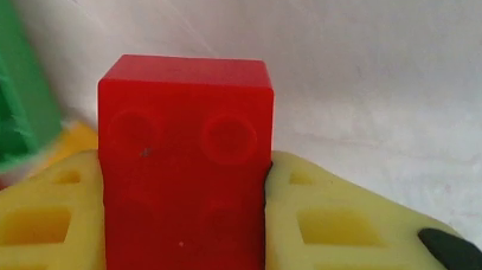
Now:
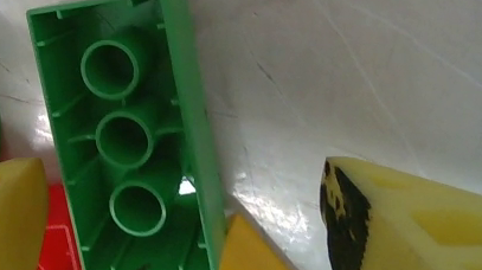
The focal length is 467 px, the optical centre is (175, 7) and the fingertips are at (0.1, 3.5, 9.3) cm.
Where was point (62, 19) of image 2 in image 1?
out of view
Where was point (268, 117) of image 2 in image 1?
[78, 31]
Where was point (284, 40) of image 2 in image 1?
out of view
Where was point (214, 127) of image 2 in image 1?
[38, 50]
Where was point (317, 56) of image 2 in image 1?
out of view
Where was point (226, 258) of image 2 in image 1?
[60, 149]
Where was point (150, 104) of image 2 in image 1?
out of view
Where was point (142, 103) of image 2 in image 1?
out of view
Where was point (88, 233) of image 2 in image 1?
out of view
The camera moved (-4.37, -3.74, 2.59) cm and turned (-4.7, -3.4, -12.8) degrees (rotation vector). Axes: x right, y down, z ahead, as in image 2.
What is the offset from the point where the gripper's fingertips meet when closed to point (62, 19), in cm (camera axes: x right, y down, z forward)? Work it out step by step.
In image 1: out of view, so can't triangulate
Estimated depth ≈ 10.8 cm
Right of the camera = (x − centre x) × depth ÷ focal length = (62 − 175) × 10.8 ÷ 467 = -2.6 cm
Down from the camera = (y − centre y) × depth ÷ focal length = (19 − 7) × 10.8 ÷ 467 = 0.3 cm
From the fingertips = (right, down, depth) − fingertips = (-2.6, 0.3, 10.8) − (0.1, 3.5, 9.3) = (-2.7, -3.2, 1.5) cm
Between the fingers? no
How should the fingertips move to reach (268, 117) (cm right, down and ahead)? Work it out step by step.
In image 1: (78, 31)
Lens distortion: small
With the camera's turn undone = (78, 31) rotated by (4.7, 3.4, 12.8) degrees = (108, -26)
Shift in x = 108 − 268 = -160 px
Pixels from centre = 108 − 175 = -67 px
Depth = (focal length × move right − pixels from centre × move ahead) ÷ shift = (467 × (-4.37) − (-67) × 2.59) ÷ (-160) = (-2040.79 − (-173.53)) ÷ (-160) = -1867.26 ÷ (-160) = 11.7 cm
Right of the camera = (x − centre x) × depth ÷ focal length = (268 − 175) × 11.7 ÷ 467 = 2.3 cm
Down from the camera = (y − centre y) × depth ÷ focal length = (117 − 7) × 11.7 ÷ 467 = 2.8 cm
From the fingertips = (right, down, depth) − fingertips = (2.3, 2.8, 11.7) − (0.1, 3.5, 9.3) = (2.2, -0.7, 2.4) cm
Between the fingers? no
